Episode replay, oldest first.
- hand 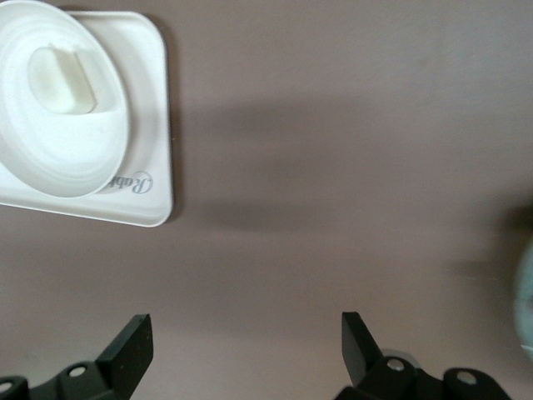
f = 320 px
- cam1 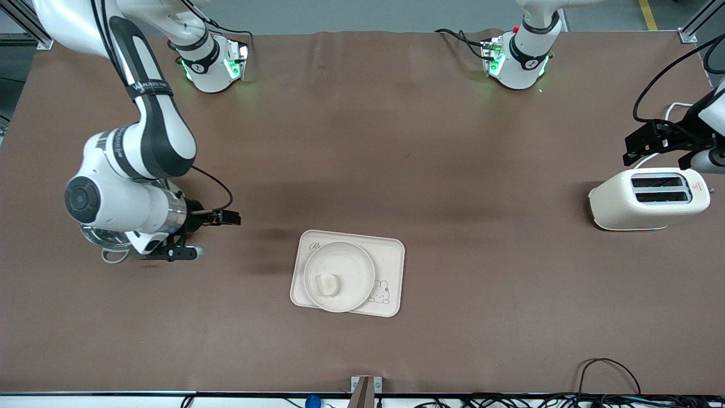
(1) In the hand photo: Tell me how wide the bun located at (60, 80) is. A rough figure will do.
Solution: approx. 0.05 meters
